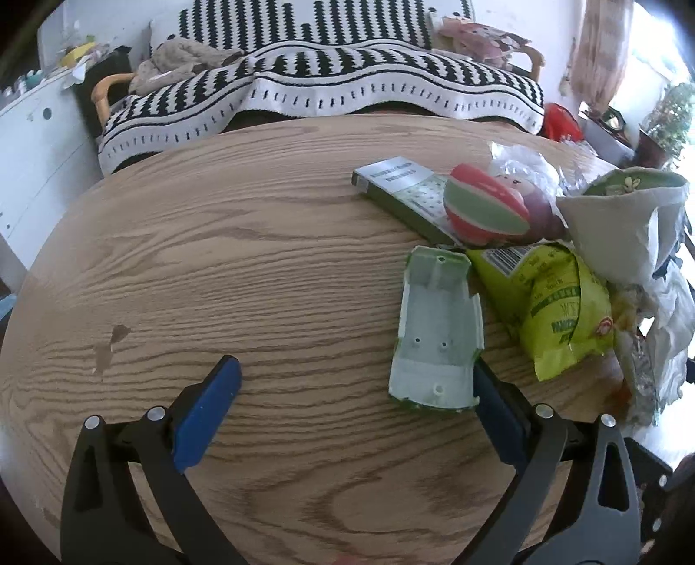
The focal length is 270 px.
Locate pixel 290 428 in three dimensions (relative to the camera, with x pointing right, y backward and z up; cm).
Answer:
(-2.5, -10.0, -6.3)

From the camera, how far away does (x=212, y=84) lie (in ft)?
1.729

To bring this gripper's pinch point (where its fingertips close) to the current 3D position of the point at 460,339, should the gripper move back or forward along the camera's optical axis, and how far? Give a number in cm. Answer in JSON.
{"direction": "back", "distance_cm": 2.3}

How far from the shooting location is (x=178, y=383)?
0.108 m

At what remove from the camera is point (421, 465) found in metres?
0.090

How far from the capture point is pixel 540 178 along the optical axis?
0.162 metres

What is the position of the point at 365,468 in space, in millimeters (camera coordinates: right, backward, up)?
(7, -90, -76)

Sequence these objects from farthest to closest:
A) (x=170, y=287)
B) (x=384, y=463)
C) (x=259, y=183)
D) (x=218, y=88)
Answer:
(x=218, y=88), (x=259, y=183), (x=170, y=287), (x=384, y=463)

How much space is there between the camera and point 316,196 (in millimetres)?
189

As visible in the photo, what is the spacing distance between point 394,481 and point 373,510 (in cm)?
1.6

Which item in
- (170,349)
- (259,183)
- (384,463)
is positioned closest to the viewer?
(384,463)

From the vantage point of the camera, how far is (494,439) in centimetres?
7.2

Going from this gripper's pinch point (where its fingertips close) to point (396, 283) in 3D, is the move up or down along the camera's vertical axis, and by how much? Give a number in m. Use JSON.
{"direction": "up", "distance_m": 0.034}

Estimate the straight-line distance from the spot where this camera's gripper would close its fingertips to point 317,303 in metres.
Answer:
0.029

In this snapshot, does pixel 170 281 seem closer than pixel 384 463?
No

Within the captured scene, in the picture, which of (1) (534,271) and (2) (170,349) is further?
(2) (170,349)

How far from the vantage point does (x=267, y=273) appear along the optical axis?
149mm

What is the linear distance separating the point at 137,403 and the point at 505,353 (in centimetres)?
19.7

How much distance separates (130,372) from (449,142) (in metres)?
0.348

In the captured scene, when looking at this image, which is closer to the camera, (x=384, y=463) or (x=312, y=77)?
(x=384, y=463)

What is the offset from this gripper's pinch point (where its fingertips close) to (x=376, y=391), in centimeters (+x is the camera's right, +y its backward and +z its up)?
(1.2, 2.0, -1.3)

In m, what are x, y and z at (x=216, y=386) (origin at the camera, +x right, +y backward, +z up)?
(-0.050, -0.087, -0.040)

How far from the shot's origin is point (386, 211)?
0.585ft

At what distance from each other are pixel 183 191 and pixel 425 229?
0.701 ft

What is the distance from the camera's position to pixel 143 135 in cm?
53.7

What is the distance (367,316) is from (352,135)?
211 mm

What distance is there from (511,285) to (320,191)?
147 mm
